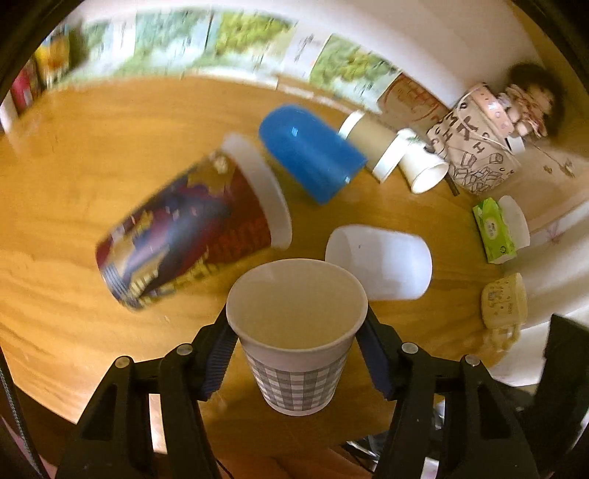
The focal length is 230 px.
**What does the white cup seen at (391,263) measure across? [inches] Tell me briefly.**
About 2.4 in, judging by the image.

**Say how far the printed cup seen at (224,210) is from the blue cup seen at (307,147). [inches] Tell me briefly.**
Best guess: 4.4 in.

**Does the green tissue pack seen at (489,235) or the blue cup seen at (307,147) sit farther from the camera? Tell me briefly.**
Probably the green tissue pack.

